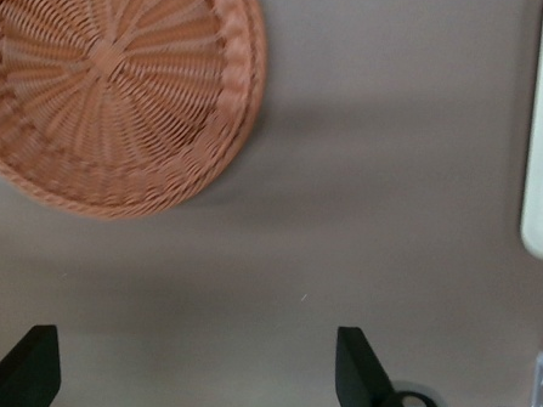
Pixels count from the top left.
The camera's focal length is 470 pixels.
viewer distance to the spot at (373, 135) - 45.6 centimetres
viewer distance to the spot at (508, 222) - 48.5 centimetres
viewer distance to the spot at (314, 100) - 44.5 centimetres
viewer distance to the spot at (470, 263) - 50.4 centimetres
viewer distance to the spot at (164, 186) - 43.9 centimetres
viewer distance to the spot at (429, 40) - 42.2 centimetres
